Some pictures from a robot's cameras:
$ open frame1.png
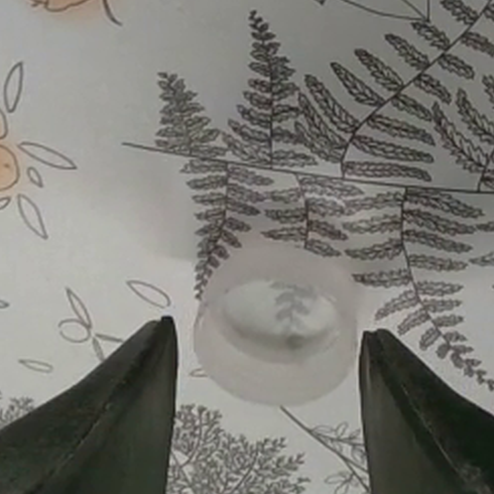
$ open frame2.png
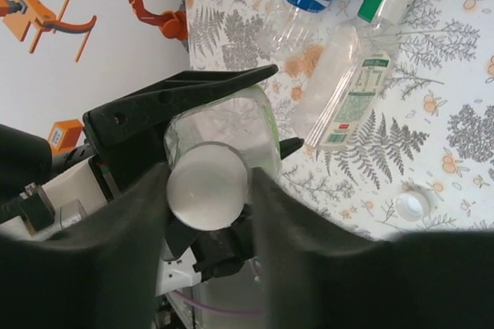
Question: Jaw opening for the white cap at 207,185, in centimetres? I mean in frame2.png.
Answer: 3.2 cm

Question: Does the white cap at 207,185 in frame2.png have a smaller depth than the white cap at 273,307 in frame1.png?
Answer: yes

